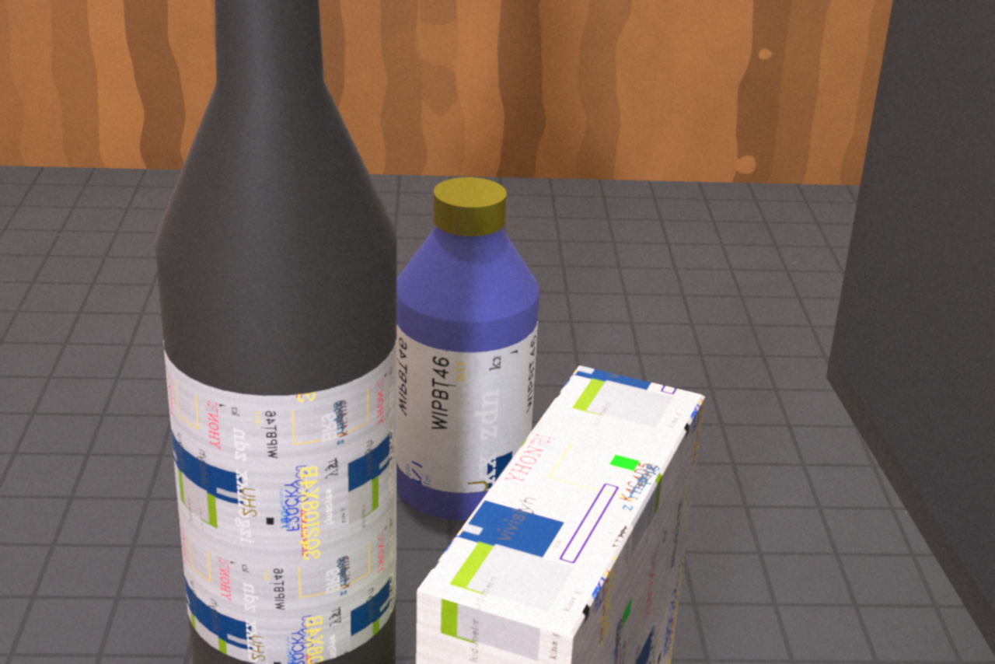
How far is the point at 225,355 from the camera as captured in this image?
1.426 feet

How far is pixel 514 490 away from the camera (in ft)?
1.090

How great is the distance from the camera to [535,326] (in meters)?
0.611

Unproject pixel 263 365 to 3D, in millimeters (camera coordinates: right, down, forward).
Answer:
(-71, 10, 434)

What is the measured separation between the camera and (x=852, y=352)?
0.482m

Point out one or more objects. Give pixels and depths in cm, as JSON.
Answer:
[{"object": "bottle", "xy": [463, 353], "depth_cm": 59.2}]

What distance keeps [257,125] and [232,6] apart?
34mm

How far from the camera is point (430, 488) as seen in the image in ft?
2.066

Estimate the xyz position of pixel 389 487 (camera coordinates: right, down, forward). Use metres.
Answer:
(-0.037, 0.053, 0.490)

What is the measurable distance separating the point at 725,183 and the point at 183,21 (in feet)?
1.215

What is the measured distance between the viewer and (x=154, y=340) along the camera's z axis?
0.760 metres

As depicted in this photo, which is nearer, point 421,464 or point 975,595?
point 975,595

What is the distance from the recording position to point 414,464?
629 mm

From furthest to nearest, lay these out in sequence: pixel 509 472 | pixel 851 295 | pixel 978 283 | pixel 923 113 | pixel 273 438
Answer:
1. pixel 851 295
2. pixel 273 438
3. pixel 923 113
4. pixel 978 283
5. pixel 509 472

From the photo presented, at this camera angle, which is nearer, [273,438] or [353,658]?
[273,438]

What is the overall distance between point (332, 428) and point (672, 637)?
12.4cm

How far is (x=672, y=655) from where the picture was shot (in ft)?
1.850

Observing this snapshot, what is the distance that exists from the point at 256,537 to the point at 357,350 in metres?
0.074
